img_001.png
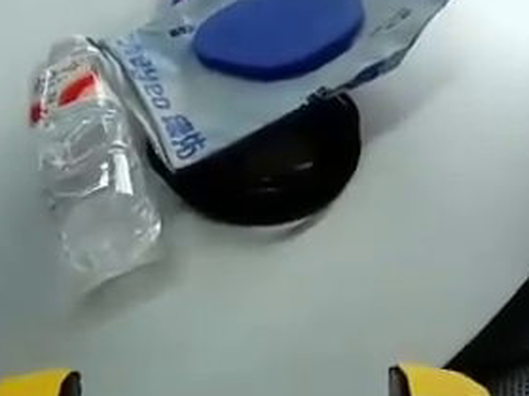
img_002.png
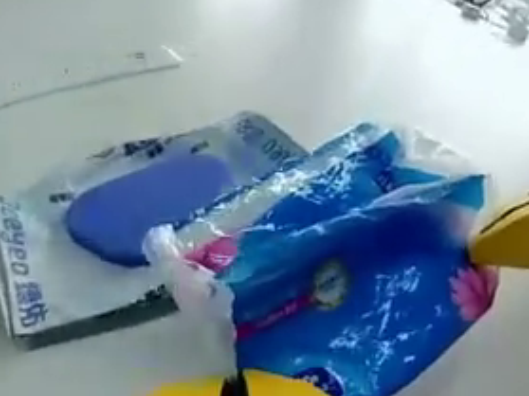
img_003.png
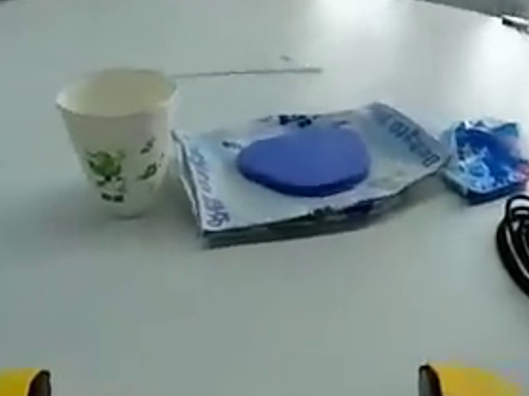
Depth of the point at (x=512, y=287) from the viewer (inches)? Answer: Maybe 10 in.
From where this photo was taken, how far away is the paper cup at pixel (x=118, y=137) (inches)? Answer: 8 in from the camera.
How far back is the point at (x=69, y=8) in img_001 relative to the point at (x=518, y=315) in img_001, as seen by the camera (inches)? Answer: About 9 in.
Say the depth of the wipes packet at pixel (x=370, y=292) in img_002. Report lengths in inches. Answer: Depth: 5 in.
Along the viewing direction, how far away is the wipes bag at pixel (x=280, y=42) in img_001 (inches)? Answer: It's about 8 in away.
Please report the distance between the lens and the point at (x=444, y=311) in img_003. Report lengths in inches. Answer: Close to 9 in.
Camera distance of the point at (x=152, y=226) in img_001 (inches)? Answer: 7 in.
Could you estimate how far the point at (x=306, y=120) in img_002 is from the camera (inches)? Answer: 14 in.
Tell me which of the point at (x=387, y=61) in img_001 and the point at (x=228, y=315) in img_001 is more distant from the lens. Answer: It would be the point at (x=387, y=61) in img_001.
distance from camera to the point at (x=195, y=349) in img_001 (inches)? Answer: The depth is 6 in.
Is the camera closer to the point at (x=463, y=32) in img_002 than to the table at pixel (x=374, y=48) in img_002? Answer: nope
